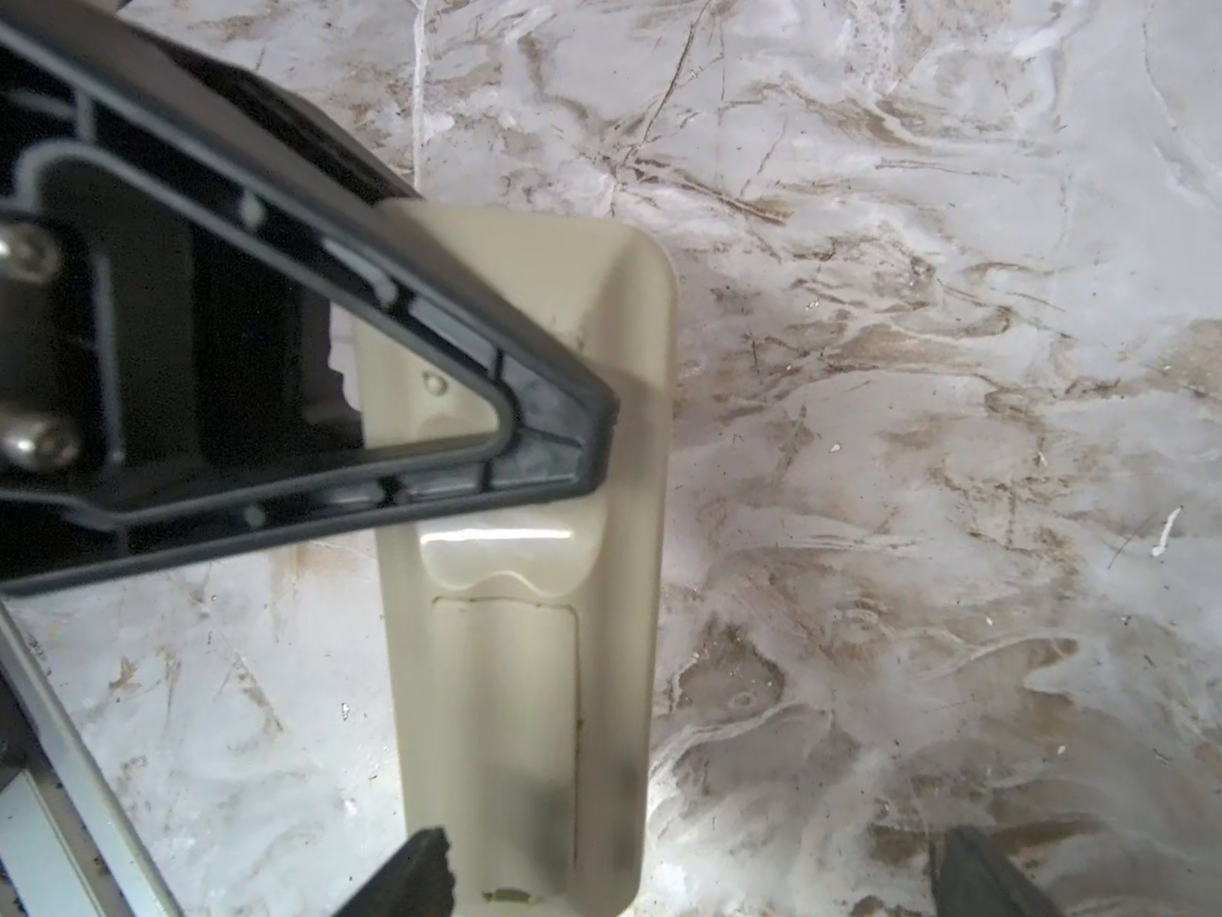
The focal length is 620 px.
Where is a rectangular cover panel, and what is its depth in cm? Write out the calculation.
Position in the image: (507, 727)
Endpoints: (378, 559), (658, 563)
Size in pixels = √((658 - 378)² + (563 - 559)²) = 280 px
Physical size ≈ 4.7 cm
Distance = focal length × physical size / size in pixels = 620 × 4.7 / 280 = 10.4 cm
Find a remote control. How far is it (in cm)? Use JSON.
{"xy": [525, 633], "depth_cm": 10.2}
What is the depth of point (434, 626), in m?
0.103
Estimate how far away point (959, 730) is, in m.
0.194
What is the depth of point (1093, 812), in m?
0.182
